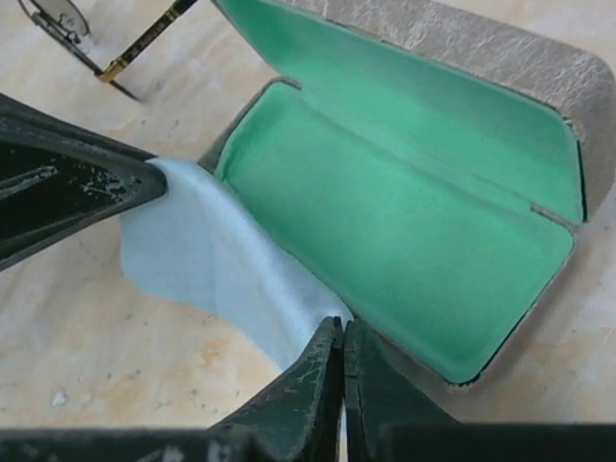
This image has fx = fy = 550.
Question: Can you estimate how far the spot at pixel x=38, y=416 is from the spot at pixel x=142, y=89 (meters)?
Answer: 0.185 m

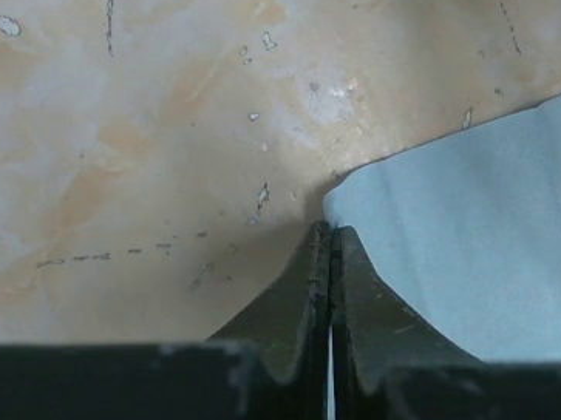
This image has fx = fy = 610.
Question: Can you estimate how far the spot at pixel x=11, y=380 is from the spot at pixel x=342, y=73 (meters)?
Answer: 0.128 m

